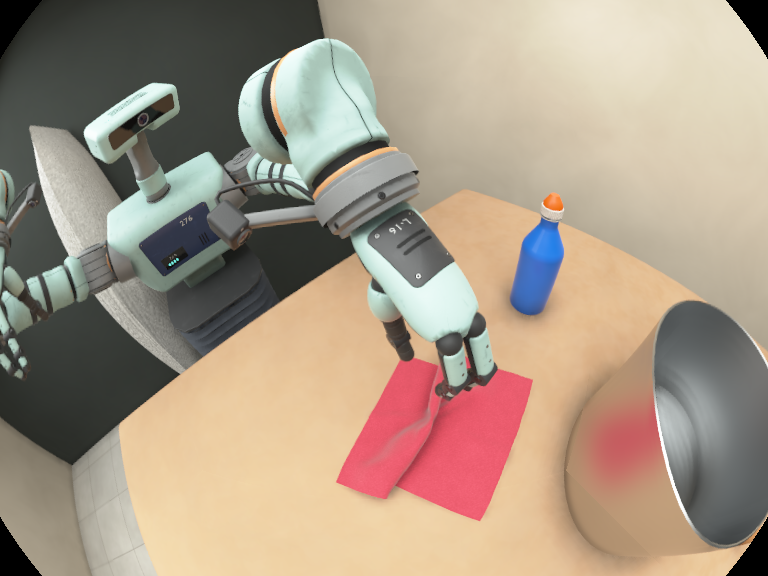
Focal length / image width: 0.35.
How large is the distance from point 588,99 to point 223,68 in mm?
1445

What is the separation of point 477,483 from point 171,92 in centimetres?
74.4

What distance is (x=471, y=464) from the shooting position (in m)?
0.251

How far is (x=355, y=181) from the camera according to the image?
121 millimetres

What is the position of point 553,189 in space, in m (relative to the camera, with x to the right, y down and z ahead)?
(0.583, -0.339, 0.757)

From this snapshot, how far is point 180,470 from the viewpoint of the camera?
0.838ft

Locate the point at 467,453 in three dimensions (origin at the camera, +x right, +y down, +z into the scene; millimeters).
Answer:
(97, 192, 262)

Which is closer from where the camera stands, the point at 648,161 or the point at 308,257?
the point at 648,161

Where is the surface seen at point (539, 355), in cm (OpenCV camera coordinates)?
(22.5, 9.8, 33.7)

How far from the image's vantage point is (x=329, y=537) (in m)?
0.204

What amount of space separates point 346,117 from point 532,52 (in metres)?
0.876

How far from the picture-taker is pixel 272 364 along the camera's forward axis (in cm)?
39.2

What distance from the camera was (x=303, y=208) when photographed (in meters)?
0.147

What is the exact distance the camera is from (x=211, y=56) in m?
0.715

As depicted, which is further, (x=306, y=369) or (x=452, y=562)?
(x=306, y=369)

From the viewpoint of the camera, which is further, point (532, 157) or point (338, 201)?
point (532, 157)

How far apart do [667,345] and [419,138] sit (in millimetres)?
1157

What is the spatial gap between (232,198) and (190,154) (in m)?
0.770

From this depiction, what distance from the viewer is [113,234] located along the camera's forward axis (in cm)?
36.7

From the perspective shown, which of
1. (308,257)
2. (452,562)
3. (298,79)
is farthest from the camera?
(308,257)

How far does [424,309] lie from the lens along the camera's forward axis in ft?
0.424

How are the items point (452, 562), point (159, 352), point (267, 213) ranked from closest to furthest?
point (267, 213) → point (452, 562) → point (159, 352)
